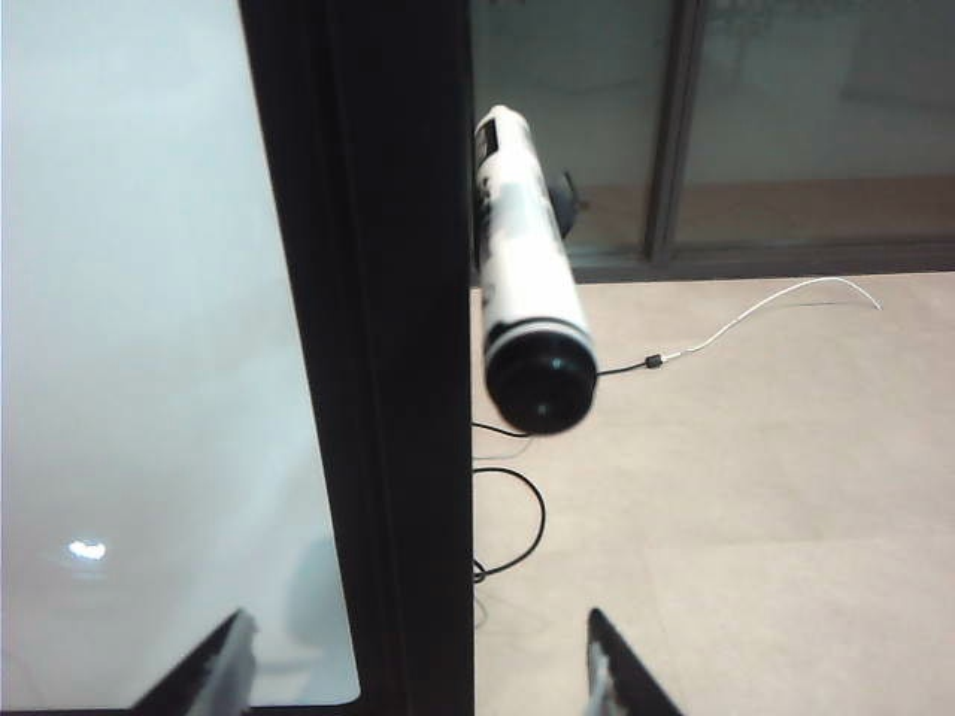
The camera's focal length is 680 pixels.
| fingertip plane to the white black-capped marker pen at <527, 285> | 0.025 metres |
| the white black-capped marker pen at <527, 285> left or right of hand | right |
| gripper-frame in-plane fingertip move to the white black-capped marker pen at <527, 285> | 0.014 metres to the right / 0.040 metres up |
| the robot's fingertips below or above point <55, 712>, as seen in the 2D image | above |
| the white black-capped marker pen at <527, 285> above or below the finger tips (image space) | above |
